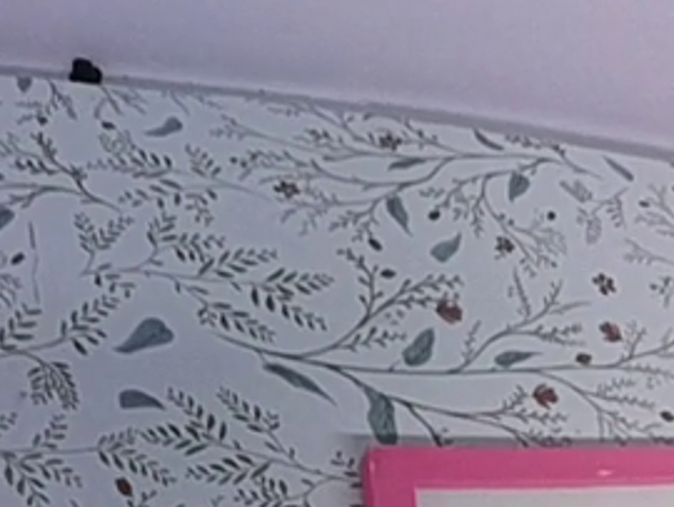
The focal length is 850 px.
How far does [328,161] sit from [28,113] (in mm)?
201

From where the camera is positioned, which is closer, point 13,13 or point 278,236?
point 278,236

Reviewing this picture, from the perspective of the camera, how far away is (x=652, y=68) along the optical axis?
2.001ft

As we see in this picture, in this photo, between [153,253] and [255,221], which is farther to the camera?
[255,221]

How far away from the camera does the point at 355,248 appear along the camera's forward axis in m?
0.510

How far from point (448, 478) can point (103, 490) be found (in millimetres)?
166

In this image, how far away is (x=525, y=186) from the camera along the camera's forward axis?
0.582 metres

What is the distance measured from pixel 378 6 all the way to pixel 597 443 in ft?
1.045

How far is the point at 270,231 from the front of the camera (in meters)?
0.505

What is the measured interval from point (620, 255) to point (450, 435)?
204 mm

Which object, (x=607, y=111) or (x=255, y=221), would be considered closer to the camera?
(x=255, y=221)

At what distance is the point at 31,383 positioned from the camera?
403 millimetres

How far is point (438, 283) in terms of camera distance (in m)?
0.504

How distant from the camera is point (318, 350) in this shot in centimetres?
45.5

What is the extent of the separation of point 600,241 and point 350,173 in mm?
176

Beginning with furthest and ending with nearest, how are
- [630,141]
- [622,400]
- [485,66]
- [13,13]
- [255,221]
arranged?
1. [630,141]
2. [485,66]
3. [13,13]
4. [255,221]
5. [622,400]

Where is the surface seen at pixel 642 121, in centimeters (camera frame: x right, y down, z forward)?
(24.5, -10.6, 64.8)

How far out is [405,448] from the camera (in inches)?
16.21

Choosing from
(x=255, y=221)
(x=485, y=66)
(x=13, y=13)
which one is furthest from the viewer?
(x=485, y=66)

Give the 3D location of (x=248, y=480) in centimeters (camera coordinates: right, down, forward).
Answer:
(-4.2, 10.8, 39.4)

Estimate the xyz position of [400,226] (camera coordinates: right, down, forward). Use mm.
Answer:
(40, -17, 530)

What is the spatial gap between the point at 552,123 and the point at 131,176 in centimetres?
32.5

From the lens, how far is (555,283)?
0.525 metres
